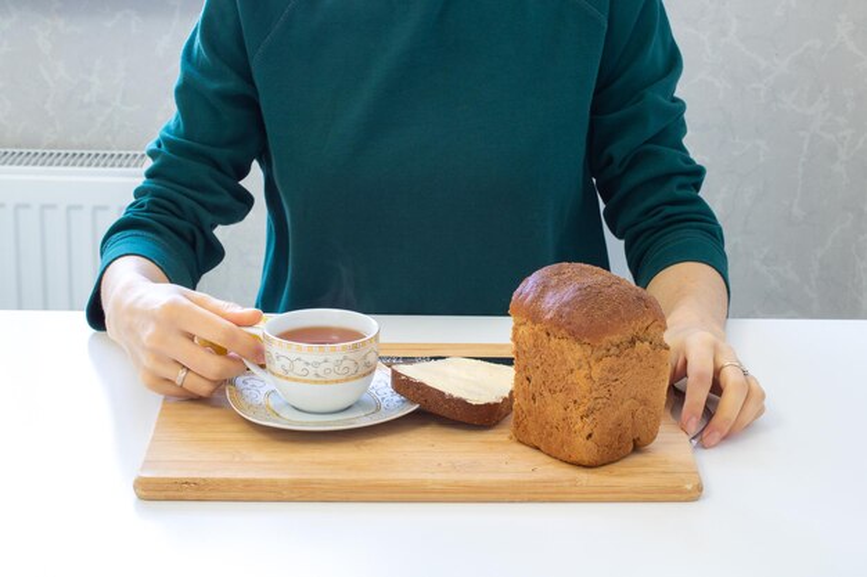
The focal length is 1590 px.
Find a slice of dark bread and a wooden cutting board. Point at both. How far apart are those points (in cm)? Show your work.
Slice of dark bread: at (457, 389), depth ≈ 124.1 cm
Wooden cutting board: at (392, 457), depth ≈ 115.9 cm
Offset in the image plane ≈ 6.6 cm
Depth offset = 124.1 - 115.9 = 8.2 cm
Distance = sqrt(offset in the image plane^2 + depth offset^2) = sqrt(6.6^2 + 8.2^2) = 10.5 cm
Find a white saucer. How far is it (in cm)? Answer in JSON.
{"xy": [292, 418], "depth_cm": 121.1}
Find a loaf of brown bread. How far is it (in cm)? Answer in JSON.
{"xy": [586, 364], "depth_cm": 115.6}
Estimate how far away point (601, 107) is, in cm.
164.0
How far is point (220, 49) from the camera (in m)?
1.57
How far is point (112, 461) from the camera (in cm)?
117.5
